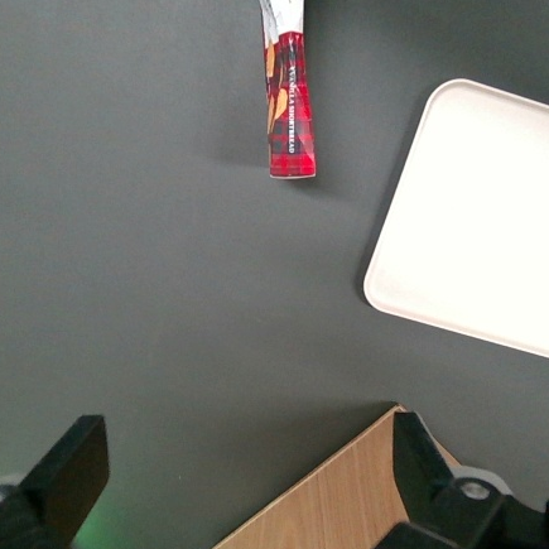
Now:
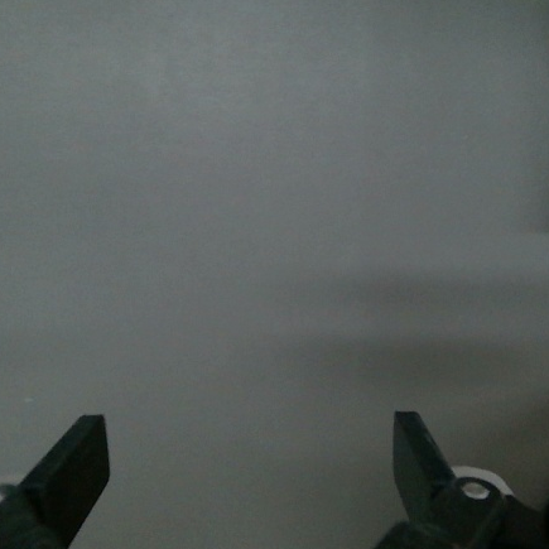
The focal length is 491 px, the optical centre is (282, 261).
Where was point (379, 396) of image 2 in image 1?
[171, 367]
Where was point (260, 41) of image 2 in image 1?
[152, 26]
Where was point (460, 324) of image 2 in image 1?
[255, 329]
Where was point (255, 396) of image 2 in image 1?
[64, 336]
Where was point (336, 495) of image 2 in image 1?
[112, 438]
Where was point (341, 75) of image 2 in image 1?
[215, 84]
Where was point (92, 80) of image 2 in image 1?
out of view
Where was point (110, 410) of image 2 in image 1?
out of view
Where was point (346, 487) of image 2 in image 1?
[123, 434]
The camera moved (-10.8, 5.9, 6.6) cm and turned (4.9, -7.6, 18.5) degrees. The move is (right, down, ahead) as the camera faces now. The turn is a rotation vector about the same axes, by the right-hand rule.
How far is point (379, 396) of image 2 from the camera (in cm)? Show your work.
Same point in image 1: (171, 367)
Lens distortion: small
Corrected for the turn = (171, 367) rotated by (-4.9, 7.6, -18.5) degrees = (281, 429)
Shift in x = 281 − 379 = -98 px
Pixels from centre = 281 − 282 = -1 px
Depth = (focal length × move right − pixels from centre × move ahead) ÷ shift = (491 × (-10.8) − (-1) × 6.6) ÷ (-98) = (-5302.8 − (-6.6)) ÷ (-98) = -5296.2 ÷ (-98) = 54.0 cm
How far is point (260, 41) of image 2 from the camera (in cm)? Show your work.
Same point in image 1: (152, 26)
Lens distortion: small
Corrected for the turn = (152, 26) rotated by (-4.9, 7.6, -18.5) degrees = (165, 121)
Shift in x = 165 − 260 = -95 px
Pixels from centre = 165 − 282 = -117 px
Depth = (focal length × move right − pixels from centre × move ahead) ÷ shift = (491 × (-10.8) − (-117) × 6.6) ÷ (-95) = (-5302.8 − (-772.2)) ÷ (-95) = -4530.6 ÷ (-95) = 47.7 cm
